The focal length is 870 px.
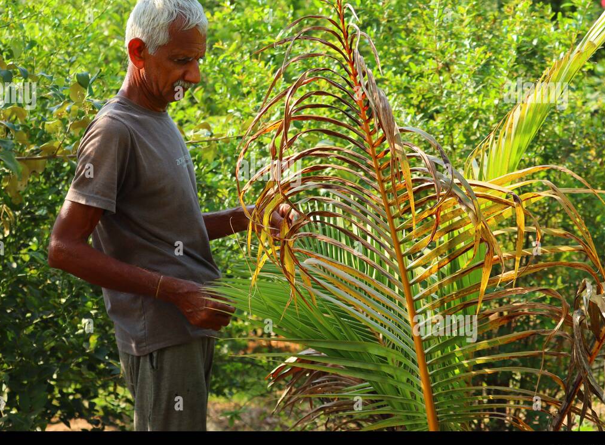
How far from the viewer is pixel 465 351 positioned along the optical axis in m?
2.34

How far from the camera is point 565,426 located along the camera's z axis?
2995 millimetres

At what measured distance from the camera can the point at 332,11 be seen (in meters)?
4.77

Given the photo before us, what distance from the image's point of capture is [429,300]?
99.3 inches

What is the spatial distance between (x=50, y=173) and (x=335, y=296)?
7.47ft

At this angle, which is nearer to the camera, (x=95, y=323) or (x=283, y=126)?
(x=283, y=126)

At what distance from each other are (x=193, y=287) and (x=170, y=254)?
20 centimetres

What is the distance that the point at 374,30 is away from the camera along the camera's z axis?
4.61m

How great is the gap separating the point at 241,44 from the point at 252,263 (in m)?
2.52

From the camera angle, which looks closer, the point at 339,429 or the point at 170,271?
the point at 170,271

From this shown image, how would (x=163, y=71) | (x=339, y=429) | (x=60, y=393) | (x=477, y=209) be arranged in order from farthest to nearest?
(x=60, y=393) > (x=339, y=429) > (x=163, y=71) > (x=477, y=209)

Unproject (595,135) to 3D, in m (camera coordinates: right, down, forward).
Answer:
(1.55, -0.46, 4.64)

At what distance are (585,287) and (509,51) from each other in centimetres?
221

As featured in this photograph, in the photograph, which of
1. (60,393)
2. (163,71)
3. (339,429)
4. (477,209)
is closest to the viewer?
(477,209)

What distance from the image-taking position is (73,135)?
3.73 meters

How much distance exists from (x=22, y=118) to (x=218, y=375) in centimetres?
200

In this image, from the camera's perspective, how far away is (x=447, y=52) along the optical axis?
4.40 metres

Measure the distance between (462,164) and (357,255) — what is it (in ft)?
7.63

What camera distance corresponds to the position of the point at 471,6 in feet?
15.0

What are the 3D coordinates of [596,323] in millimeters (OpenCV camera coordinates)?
(778, 266, 2338)

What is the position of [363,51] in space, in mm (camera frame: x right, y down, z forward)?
(342, -968, 4891)

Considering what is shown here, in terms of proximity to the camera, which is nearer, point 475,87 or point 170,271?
point 170,271
